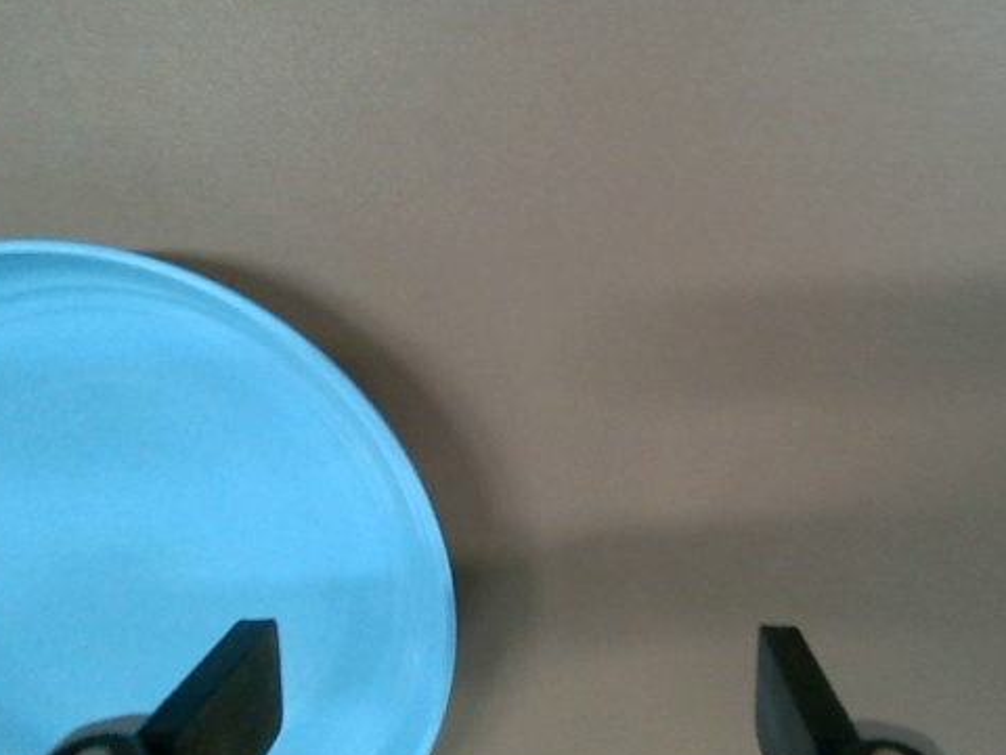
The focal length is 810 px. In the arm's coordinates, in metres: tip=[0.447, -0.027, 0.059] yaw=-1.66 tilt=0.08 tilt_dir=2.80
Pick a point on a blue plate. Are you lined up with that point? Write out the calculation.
Blue plate: at (143, 470)
Where the gripper would land: (544, 511)
Error right in the picture ≈ -0.114 m
Error up in the picture ≈ 0.013 m
Picture right, in the arm's axes = (cos(yaw), sin(yaw)) = (cos(-1.66), sin(-1.66)) = (-0.089, -0.996)
Picture up, in the arm's axes = (-sin(yaw), cos(yaw)) = (0.996, -0.089)
Move = error right × picture right + error up × picture up = -0.114 × (-0.089, -0.996) + 0.013 × (0.996, -0.089) = (0.023, 0.112) m
Goal = tip + move = (0.447, -0.027) + (0.023, 0.112) = (0.470, 0.085) m
Distance to move = √(0.023² + 0.112²) = 0.114 m
Lined up (within 0.02 m)? 0.114 ≥ 0.02, so no
